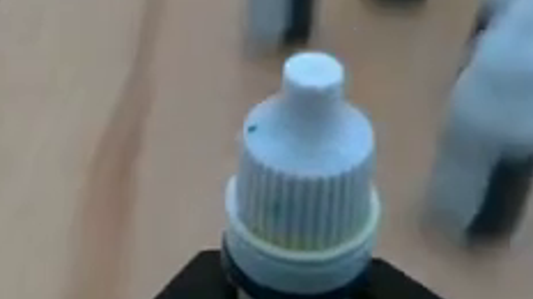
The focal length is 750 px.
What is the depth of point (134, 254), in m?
0.142
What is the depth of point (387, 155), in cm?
16.2
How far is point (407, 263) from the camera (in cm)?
13.9
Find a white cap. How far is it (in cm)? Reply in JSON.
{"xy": [302, 187], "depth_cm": 8.1}
